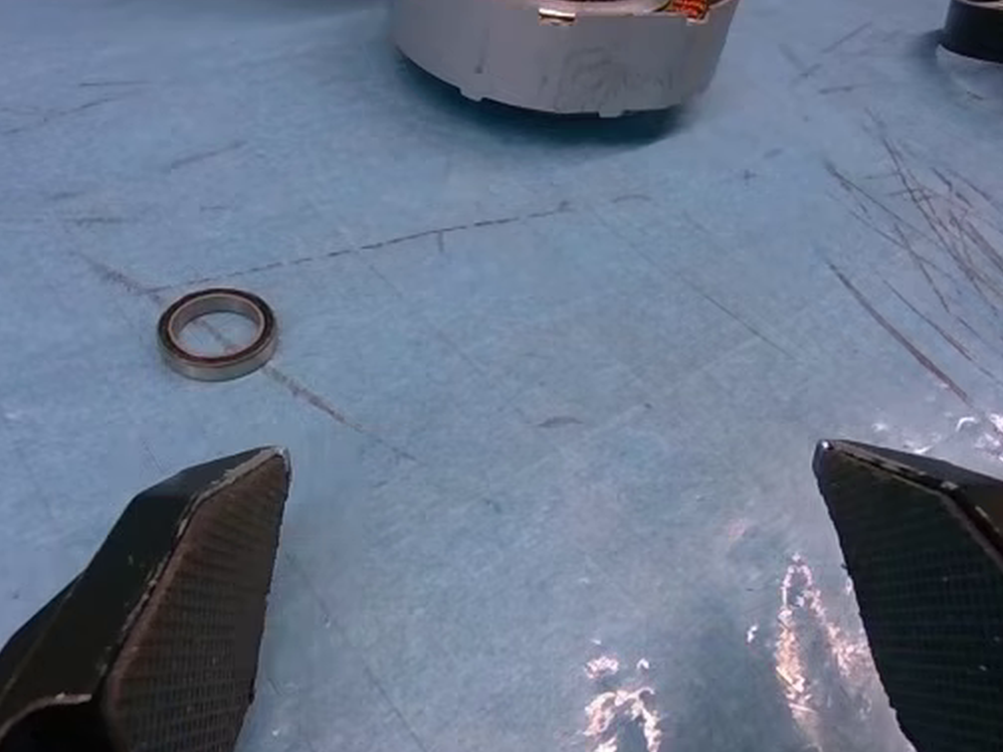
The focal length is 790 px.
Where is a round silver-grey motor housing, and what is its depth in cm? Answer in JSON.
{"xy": [550, 14], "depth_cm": 18.2}
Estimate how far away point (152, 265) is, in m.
0.155
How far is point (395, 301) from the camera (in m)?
0.156
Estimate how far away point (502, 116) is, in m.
0.211
